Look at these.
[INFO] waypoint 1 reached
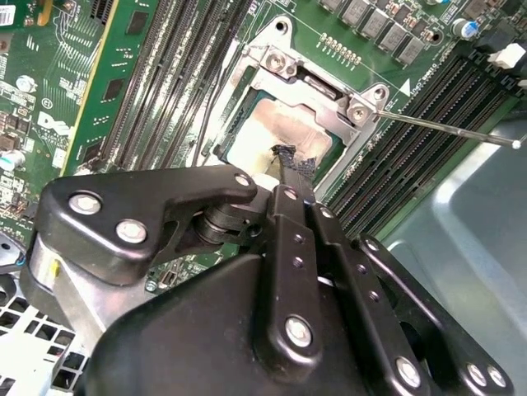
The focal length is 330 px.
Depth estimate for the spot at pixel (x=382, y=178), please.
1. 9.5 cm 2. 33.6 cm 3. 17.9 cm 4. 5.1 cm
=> 3.
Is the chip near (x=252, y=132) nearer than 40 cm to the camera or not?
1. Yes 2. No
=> 1.
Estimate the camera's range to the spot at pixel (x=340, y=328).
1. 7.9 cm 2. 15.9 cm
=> 1.
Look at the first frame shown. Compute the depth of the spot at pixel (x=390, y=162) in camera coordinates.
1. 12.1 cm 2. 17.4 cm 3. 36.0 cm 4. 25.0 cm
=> 2.
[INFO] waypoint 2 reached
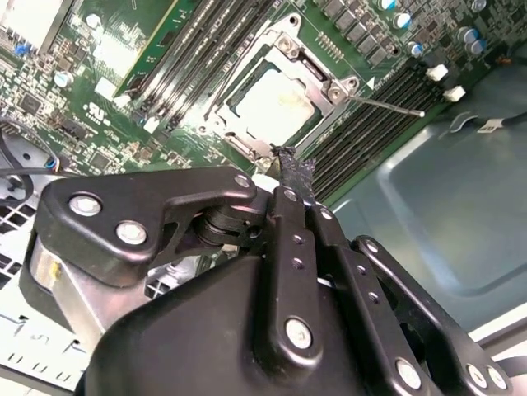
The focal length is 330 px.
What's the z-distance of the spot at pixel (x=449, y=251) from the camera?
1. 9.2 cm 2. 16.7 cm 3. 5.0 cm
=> 2.
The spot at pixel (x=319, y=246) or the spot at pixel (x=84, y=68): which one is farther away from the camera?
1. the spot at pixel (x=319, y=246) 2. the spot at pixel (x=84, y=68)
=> 2.
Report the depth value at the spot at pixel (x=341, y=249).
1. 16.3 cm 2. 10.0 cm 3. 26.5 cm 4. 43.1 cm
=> 2.
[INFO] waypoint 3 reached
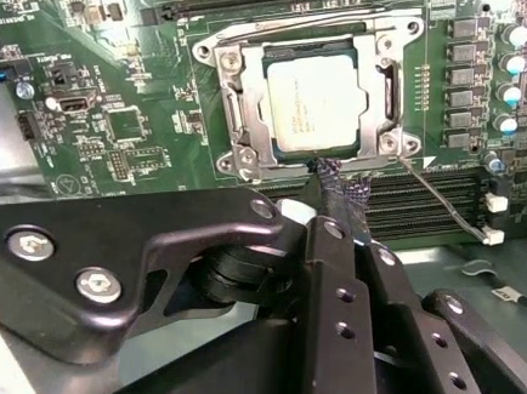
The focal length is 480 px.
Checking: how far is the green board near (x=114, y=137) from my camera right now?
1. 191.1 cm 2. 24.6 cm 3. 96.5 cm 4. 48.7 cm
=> 2.
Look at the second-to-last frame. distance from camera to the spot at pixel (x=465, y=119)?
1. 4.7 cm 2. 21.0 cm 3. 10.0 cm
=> 2.
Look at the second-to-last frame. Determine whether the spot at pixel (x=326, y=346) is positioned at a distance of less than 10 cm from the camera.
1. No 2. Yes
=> 2.
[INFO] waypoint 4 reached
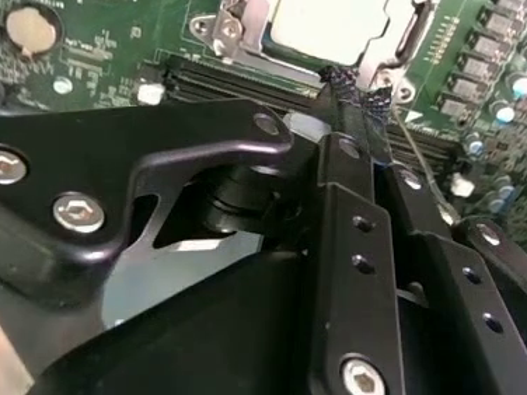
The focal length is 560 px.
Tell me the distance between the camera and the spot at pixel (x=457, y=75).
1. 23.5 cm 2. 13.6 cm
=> 1.
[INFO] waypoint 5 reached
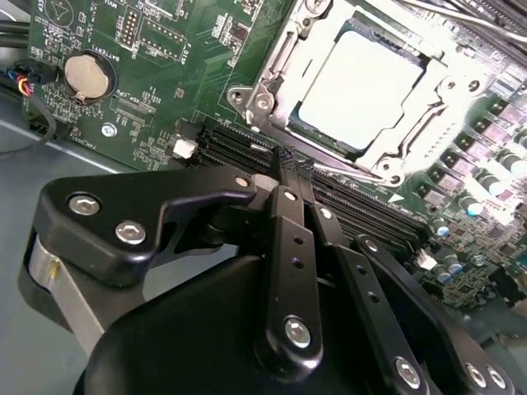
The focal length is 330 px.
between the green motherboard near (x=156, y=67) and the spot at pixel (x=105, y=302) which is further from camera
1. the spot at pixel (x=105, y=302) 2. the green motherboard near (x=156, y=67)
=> 2.
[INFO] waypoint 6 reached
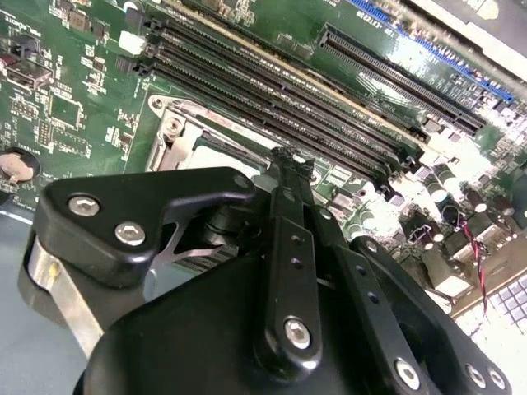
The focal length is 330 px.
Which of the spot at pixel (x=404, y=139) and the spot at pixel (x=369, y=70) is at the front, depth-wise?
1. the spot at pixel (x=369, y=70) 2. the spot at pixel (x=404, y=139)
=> 1.
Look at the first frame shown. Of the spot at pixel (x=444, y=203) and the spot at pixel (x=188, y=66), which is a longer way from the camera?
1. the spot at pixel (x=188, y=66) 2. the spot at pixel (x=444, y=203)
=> 2.
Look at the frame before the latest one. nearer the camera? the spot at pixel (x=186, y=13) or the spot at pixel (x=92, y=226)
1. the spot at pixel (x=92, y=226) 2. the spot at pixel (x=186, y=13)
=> 1.
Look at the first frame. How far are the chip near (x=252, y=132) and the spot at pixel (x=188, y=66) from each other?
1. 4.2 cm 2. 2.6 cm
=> 1.
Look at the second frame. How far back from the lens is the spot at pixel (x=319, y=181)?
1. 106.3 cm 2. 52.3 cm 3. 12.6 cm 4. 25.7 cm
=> 4.
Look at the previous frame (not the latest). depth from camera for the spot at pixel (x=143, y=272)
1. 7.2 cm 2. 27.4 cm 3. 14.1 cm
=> 1.
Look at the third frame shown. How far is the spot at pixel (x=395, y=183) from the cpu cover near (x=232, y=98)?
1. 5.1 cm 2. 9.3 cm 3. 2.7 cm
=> 2.
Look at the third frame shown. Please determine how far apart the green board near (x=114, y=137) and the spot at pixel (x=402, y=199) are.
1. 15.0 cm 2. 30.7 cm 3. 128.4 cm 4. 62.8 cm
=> 1.
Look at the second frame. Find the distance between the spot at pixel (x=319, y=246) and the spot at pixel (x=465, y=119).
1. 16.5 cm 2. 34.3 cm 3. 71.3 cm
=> 1.
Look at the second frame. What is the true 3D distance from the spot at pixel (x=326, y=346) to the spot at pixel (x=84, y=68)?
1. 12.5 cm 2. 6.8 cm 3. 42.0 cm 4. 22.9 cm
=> 4.
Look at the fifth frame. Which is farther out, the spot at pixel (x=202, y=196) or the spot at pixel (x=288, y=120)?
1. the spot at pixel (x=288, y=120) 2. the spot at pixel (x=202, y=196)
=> 1.
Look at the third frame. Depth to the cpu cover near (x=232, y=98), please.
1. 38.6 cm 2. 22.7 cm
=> 2.
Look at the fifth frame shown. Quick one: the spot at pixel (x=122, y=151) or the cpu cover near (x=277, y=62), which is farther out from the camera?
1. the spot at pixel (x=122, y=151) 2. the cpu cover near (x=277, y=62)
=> 1.
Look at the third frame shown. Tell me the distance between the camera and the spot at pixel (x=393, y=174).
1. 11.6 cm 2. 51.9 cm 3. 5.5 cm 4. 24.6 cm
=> 4.
